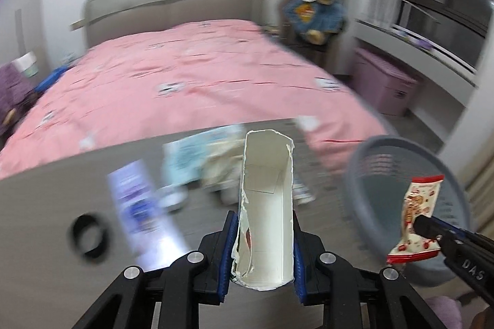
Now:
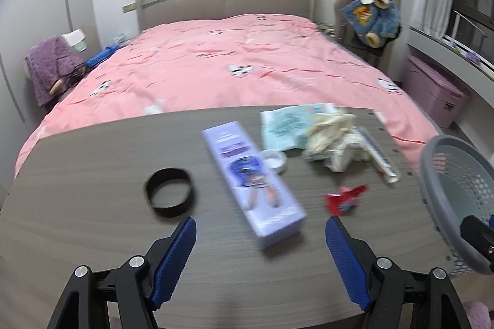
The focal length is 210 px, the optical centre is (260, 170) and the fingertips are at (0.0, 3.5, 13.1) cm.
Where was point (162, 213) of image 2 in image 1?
[86, 256]
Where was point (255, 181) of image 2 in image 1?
[146, 224]
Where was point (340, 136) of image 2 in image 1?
[235, 165]
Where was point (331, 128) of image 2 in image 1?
[226, 157]
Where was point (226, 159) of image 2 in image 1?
[125, 203]
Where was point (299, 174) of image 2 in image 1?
[198, 207]
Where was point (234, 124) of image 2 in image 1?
[139, 163]
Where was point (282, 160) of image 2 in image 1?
[181, 196]
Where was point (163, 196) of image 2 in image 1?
[86, 239]
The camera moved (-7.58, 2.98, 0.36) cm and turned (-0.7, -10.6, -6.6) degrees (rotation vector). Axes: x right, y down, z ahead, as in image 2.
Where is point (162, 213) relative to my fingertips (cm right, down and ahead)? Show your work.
Same point in image 1: (86, 256)
Lens distortion: too large to triangulate
Estimated depth ≈ 19.5 cm
Right of the camera ≈ -10.0 cm
Down from the camera ≈ 4.4 cm
From the fingertips = (right, down, depth) - fingertips = (-10.0, 4.4, 19.5) - (0.0, 3.5, 13.1) = (-10.0, 0.9, 6.4) cm
Is that point where the fingertips would close? no
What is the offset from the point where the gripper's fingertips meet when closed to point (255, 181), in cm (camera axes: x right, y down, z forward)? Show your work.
Same point in image 1: (146, 224)
Lens distortion: too large to triangulate
Estimated depth ≈ 19.3 cm
Right of the camera = (x - centre x) * depth / focal length = (255 - 260) * 19.3 / 210 = -0.5 cm
Down from the camera = (y - centre y) * depth / focal length = (181 - 170) * 19.3 / 210 = 1.0 cm
From the fingertips = (right, down, depth) - fingertips = (-0.5, 1.0, 19.3) - (0.0, 3.5, 13.1) = (-0.5, -2.5, 6.2) cm
Is that point where the fingertips would close? no
